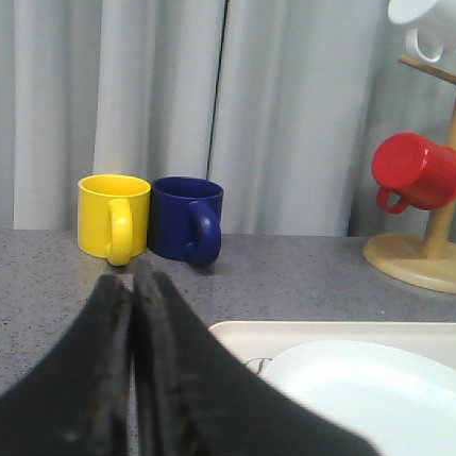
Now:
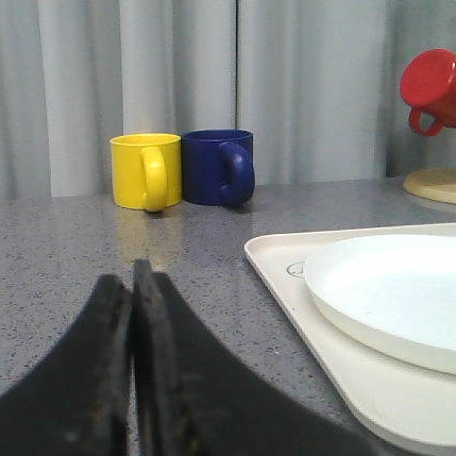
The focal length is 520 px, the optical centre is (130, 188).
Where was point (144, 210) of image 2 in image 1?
[106, 261]
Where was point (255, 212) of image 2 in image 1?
[218, 274]
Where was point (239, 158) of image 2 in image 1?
[207, 221]
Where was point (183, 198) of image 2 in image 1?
[148, 247]
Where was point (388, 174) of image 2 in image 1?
[350, 233]
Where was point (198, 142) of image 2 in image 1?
[168, 197]
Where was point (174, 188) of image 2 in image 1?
[140, 239]
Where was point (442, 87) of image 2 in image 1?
[413, 175]
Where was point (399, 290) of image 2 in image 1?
[349, 410]
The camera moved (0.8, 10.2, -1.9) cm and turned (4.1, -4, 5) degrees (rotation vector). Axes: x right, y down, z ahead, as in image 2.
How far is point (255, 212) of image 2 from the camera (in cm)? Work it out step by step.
Same point in image 1: (218, 274)
Lens distortion: small
With the camera's turn undone = (218, 274) rotated by (-4.1, 4, -5) degrees = (266, 304)
Disparity in y = 304 - 212 = 92 px
Pixels from centre = 304 - 188 = 116 px
Depth = (focal length * move down - pixels from centre * move ahead) / disparity = (520 * 10.2 - 116 * (-1.9)) / 92 = (5304 - (-220.4)) / 92 = 5524.4 / 92 = 60.0 cm
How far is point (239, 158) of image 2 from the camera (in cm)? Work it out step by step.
Same point in image 1: (207, 221)
Lens distortion: small
With the camera's turn undone = (207, 221) rotated by (-4.1, 4, -5) degrees = (249, 251)
Disparity in y = 251 - 158 = 93 px
Pixels from centre = 251 - 188 = 63 px
Depth = (focal length * move down - pixels from centre * move ahead) / disparity = (520 * 10.2 - 63 * (-1.9)) / 93 = (5304 - (-119.7)) / 93 = 5423.7 / 93 = 58.3 cm
